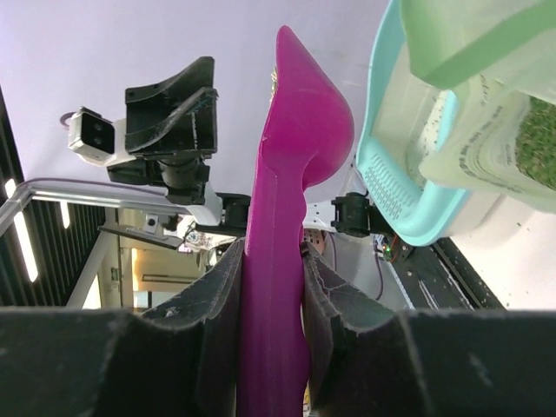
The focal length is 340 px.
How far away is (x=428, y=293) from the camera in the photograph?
0.626m

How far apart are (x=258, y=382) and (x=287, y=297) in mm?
27

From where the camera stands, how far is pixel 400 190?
58.9cm

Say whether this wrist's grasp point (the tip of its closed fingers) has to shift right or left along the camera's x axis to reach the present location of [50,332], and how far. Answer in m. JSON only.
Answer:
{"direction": "left", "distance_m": 0.021}

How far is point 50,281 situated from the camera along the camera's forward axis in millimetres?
3867

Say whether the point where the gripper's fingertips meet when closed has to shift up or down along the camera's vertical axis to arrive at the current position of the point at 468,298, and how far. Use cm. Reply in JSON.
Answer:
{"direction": "down", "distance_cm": 12.6}

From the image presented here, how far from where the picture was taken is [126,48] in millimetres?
767

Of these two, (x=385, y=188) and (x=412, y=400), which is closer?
(x=412, y=400)

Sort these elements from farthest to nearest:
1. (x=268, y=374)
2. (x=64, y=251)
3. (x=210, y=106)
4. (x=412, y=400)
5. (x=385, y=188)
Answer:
(x=64, y=251) → (x=385, y=188) → (x=210, y=106) → (x=268, y=374) → (x=412, y=400)

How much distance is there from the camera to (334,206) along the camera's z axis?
0.719 m

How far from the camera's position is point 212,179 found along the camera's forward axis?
100.1 centimetres

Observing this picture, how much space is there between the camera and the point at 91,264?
4.756 metres

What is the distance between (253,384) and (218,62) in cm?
82.9

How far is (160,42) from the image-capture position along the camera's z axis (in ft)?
2.519

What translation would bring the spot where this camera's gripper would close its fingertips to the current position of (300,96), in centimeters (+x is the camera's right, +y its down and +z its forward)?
(1.2, -6.8, 0.4)

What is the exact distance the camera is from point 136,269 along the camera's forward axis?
19.476ft

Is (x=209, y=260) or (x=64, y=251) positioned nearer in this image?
(x=209, y=260)

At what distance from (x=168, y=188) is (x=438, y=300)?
498mm

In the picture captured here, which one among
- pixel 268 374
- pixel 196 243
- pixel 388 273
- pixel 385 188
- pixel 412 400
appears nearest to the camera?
pixel 412 400

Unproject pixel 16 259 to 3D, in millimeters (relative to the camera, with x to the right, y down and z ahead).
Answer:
(-2513, 478, 3231)

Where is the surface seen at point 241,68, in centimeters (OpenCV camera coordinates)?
(-9.0, -34.5, 82.4)

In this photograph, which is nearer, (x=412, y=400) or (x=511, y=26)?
(x=412, y=400)

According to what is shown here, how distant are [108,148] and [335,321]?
39.4 cm

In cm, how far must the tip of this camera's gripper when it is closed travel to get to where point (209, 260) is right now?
82.6

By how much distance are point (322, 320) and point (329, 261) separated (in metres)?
1.061

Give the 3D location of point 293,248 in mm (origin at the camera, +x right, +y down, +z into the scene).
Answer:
(6, 14, 123)

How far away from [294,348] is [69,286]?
5.062 meters
